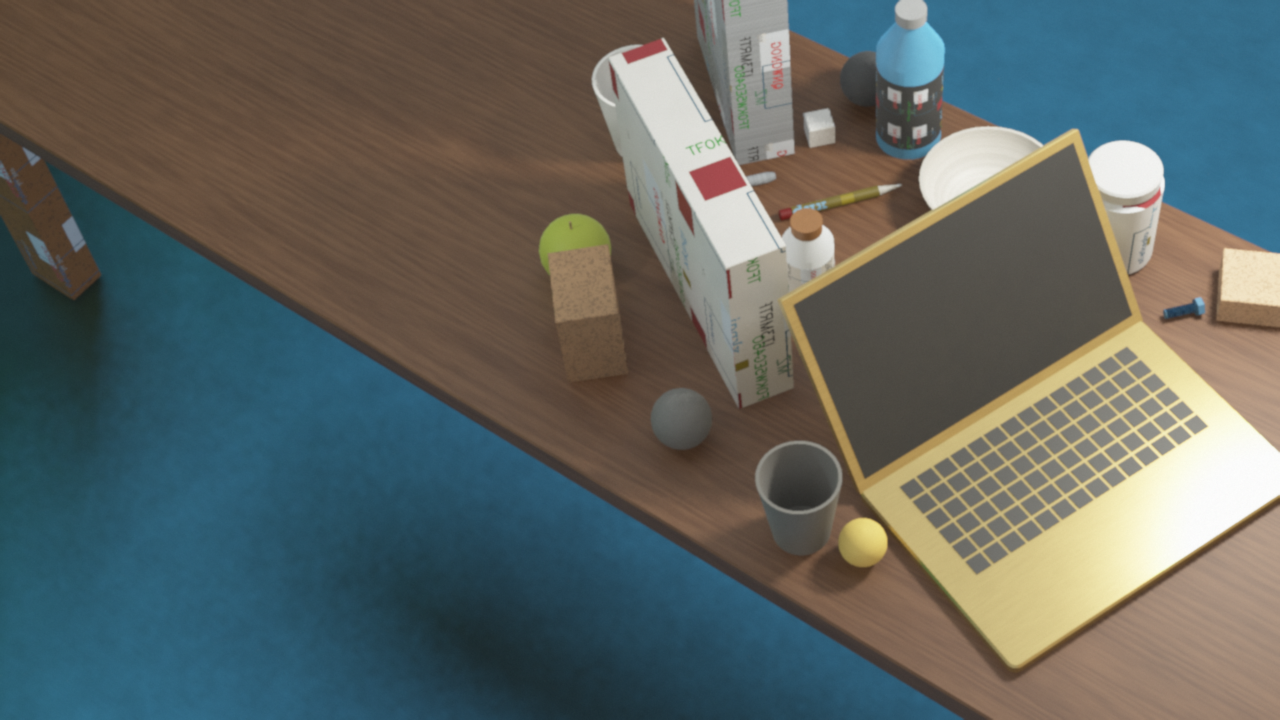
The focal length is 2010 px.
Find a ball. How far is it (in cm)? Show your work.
Position in the image: (860, 78)
Edge pixels: (858, 53), (858, 104)
Size in pixels = 104 - 53 = 51 px
True size ~ 5.2 cm
Distance = focal length * true size / size in pixels = 2010 * 5.2 / 51 = 204.9 cm
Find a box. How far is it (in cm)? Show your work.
Position in the image: (703, 222)
Edge pixels: (617, 55), (793, 386)
Size in pixels = sqrt((793 - 617)**2 + (386 - 55)**2) = 375 px
True size ~ 35.0 cm
Distance = focal length * true size / size in pixels = 2010 * 35.0 / 375 = 187.6 cm
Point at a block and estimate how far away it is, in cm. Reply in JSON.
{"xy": [819, 127], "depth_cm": 205.6}
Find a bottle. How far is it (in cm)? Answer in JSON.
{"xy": [807, 248], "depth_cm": 188.9}
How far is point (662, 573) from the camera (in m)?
2.64
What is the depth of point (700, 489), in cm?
184.6
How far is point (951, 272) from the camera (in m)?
1.80
